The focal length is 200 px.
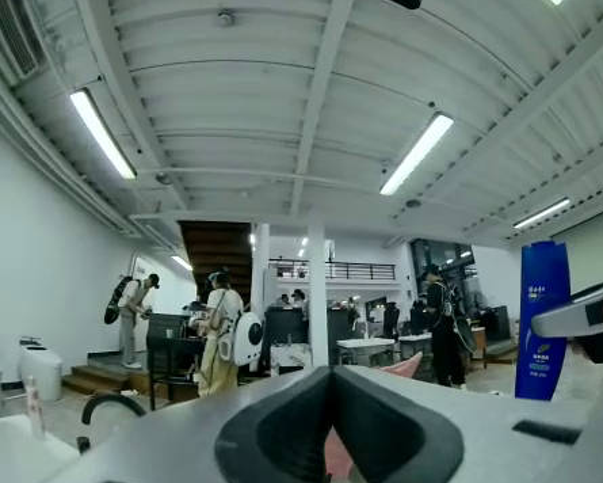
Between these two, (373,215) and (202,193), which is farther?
(373,215)

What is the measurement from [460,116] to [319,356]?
3.300 m

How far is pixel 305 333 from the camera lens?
2.902 m

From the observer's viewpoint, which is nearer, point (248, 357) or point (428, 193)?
point (248, 357)

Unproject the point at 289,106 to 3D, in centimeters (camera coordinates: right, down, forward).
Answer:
(-13.8, -127.5, 179.2)

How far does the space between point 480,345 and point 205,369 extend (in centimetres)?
419.6

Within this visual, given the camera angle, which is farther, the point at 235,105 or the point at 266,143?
the point at 266,143

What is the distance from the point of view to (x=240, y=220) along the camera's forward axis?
3294 millimetres

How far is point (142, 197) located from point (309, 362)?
352.6 cm

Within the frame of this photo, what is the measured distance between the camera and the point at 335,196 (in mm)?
3080

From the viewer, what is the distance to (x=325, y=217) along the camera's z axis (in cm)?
338.5

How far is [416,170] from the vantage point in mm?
2400

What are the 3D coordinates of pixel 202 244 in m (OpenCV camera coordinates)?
(-1.910, 0.040, 3.835)

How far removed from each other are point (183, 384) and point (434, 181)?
4153 millimetres

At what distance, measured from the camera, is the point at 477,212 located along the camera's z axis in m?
2.964

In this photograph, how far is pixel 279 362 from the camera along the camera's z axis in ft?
6.718

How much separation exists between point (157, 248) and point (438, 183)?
5.696 meters

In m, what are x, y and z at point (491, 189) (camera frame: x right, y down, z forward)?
(2.931, -0.915, 2.418)

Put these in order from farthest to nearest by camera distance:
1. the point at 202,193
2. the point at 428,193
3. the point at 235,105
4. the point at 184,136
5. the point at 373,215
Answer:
the point at 373,215
the point at 202,193
the point at 428,193
the point at 184,136
the point at 235,105

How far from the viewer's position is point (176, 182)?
265.2cm

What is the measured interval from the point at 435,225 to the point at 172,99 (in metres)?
4.528

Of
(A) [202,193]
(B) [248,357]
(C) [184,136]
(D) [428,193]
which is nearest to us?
(B) [248,357]

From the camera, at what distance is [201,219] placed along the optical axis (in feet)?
10.606
